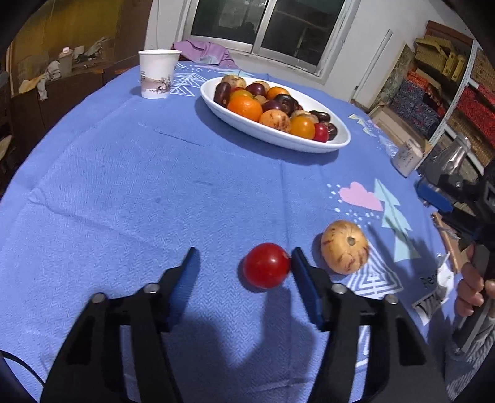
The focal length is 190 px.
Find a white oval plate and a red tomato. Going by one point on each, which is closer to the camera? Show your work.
White oval plate: at (278, 136), depth: about 19.5 cm
Red tomato: at (266, 265), depth: about 10.5 cm
Compare the depths: 10.5 < 19.5
Answer: red tomato
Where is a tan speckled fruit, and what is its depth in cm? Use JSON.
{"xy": [344, 247], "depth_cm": 12.9}
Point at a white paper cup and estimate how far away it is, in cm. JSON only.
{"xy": [157, 73], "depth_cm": 22.2}
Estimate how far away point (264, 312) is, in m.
0.112
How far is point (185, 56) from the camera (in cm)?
79.8
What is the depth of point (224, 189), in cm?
17.0
